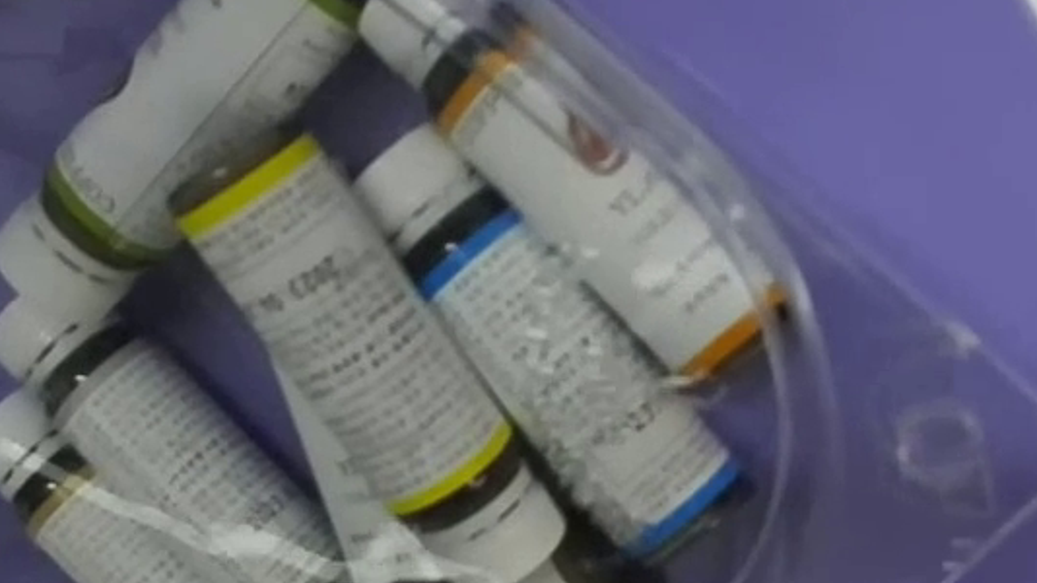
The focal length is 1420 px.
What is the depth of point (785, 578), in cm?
18.5
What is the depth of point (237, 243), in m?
0.21
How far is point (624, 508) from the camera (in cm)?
22.9
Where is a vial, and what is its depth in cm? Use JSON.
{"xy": [280, 226], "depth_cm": 20.8}
